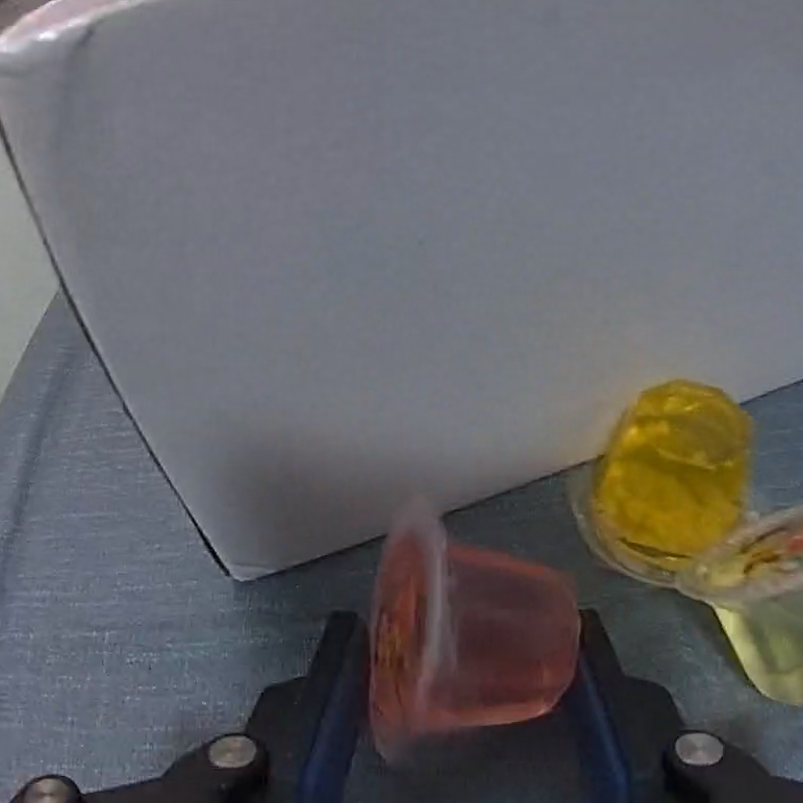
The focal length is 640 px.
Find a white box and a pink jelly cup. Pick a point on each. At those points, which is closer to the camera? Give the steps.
White box: pixel (381, 192), depth: about 8.4 cm
Pink jelly cup: pixel (474, 633), depth: about 11.0 cm
Depths: 8.4 < 11.0
Answer: white box
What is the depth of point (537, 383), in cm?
12.9
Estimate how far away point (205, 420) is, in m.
0.102
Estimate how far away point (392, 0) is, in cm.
6.4
